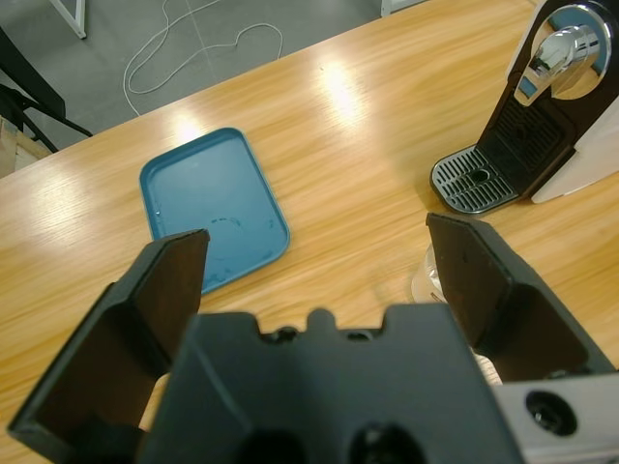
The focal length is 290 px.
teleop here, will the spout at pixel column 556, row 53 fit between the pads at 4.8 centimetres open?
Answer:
Yep.
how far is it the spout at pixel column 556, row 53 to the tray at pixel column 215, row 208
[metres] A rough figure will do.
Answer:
0.38
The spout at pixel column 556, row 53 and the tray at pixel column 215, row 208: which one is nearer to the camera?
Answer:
spout
